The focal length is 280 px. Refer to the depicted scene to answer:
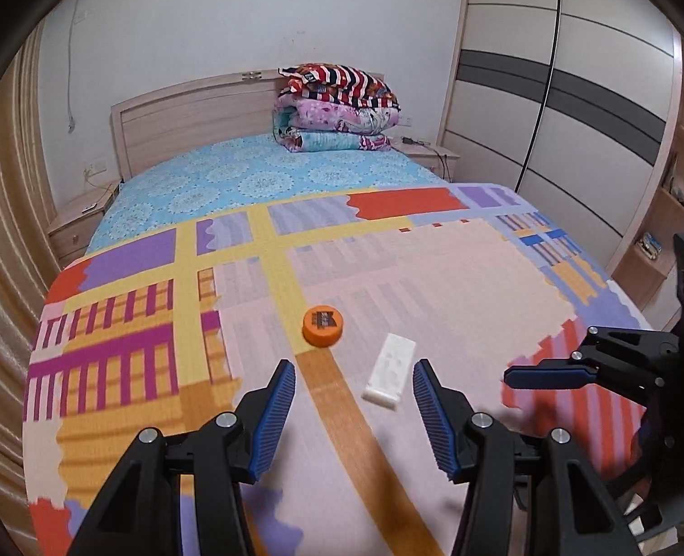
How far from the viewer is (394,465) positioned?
0.443 ft

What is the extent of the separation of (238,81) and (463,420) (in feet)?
6.03

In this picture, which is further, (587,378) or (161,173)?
(161,173)

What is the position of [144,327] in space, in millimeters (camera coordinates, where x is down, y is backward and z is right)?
(38, -188, -167)

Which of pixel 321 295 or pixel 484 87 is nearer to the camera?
pixel 321 295

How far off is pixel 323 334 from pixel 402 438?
88 mm

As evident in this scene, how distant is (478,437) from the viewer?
2.55 inches

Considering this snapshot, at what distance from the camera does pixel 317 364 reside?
18.4cm

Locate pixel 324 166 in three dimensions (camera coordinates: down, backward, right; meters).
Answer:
(-0.502, -1.181, -0.081)

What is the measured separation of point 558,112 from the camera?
1.09 meters

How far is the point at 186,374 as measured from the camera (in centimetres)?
16.6

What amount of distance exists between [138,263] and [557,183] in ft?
6.49

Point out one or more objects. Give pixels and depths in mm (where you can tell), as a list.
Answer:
- wardrobe (561, 101)
- nightstand (77, 219)
- orange round cap (322, 326): 192 mm
- wooden headboard (189, 119): 1297 mm

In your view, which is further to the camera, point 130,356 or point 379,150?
point 379,150

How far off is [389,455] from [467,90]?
7.888ft

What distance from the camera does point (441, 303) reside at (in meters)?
0.23

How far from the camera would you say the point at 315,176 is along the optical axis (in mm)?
1089

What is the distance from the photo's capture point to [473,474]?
55 millimetres
